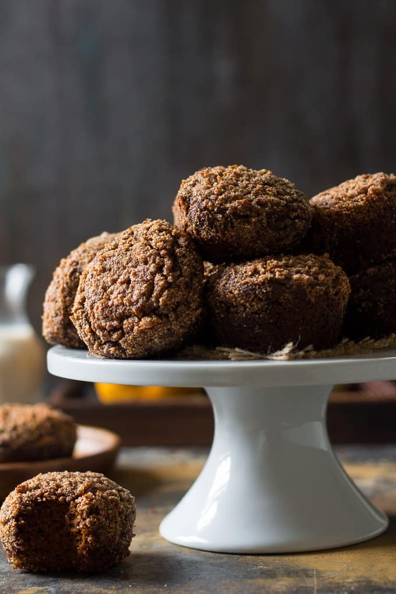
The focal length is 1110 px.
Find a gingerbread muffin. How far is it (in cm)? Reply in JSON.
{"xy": [278, 303], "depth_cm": 54.3}
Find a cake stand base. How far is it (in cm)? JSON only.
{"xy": [272, 480], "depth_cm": 59.6}
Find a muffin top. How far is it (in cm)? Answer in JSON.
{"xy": [279, 279], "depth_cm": 54.4}
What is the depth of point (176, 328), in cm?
54.5
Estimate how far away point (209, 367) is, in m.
0.522
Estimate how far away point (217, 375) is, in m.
0.522
